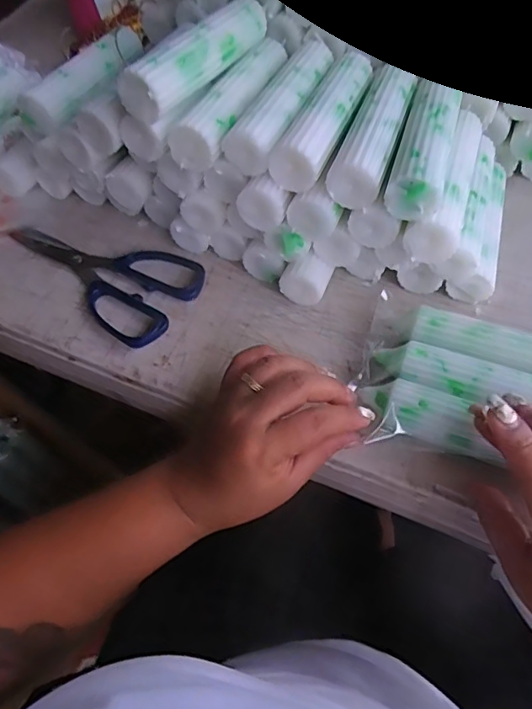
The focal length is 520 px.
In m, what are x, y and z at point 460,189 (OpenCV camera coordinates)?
(0.127, -0.108, 0.341)

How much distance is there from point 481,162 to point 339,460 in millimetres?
248

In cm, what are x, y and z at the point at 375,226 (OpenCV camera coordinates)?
(7.2, -8.4, 34.4)

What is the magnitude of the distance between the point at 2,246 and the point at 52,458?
0.56 m

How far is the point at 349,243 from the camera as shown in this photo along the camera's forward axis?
1.185ft

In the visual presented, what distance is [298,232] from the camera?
35.8cm

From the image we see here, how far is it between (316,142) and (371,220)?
60 millimetres

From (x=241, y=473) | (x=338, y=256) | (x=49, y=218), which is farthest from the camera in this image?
(x=49, y=218)

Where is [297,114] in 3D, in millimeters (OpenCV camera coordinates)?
(21, -162, 354)

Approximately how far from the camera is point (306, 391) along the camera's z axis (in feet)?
0.98

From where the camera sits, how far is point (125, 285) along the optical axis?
41.3 centimetres

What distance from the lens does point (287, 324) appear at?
39.0 centimetres

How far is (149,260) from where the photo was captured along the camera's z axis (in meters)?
0.43

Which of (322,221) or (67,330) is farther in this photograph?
(67,330)

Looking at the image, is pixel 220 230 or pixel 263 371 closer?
pixel 263 371

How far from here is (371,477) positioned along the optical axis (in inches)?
13.13

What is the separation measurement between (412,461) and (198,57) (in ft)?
0.96

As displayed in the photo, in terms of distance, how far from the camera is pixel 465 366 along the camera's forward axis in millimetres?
332

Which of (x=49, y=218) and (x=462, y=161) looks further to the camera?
(x=49, y=218)

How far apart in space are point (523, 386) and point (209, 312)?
223mm

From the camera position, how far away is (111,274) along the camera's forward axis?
0.42 m

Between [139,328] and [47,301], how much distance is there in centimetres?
8.1

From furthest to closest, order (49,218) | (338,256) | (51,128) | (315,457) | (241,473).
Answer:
1. (49,218)
2. (51,128)
3. (338,256)
4. (315,457)
5. (241,473)
